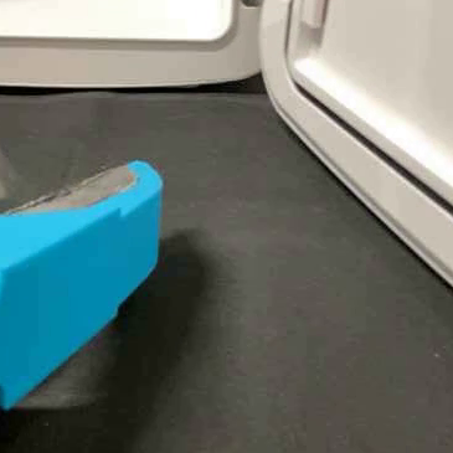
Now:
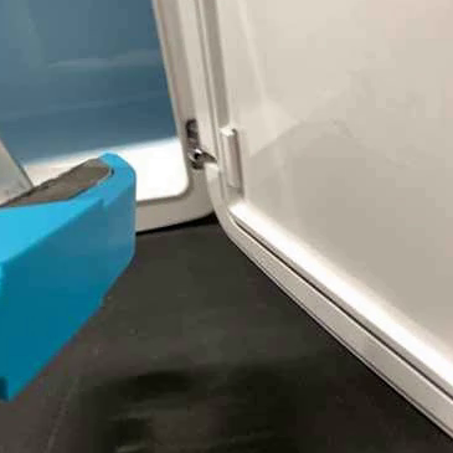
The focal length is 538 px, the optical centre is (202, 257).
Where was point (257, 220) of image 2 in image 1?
[337, 81]
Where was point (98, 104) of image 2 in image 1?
out of view
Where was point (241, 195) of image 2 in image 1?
[317, 44]
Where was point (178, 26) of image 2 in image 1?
out of view
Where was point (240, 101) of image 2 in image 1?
out of view
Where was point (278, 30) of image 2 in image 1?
out of view
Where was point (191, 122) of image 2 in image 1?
out of view
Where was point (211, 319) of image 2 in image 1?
[247, 218]
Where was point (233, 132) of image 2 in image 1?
out of view
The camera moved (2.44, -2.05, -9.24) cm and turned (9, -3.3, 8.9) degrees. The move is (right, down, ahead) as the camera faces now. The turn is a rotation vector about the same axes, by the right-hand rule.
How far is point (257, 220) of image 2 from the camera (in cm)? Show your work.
In image 1: (337, 81)
Lens distortion: small
Corrected for the turn = (337, 81) rotated by (-9, 3.3, -8.9) degrees = (342, 148)
Disparity in x = 342 - 257 = 85 px
Pixels from centre = 342 - 202 = 140 px
Depth = (focal length × move right - pixels from centre × move ahead) / disparity = (538 × 2.44 - 140 × (-9.24)) / 85 = (1312.72 - (-1293.6)) / 85 = 2606.32 / 85 = 30.7 cm
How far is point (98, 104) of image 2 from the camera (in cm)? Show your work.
In image 1: out of view, so can't triangulate
Depth by eye ≈ 53.4 cm
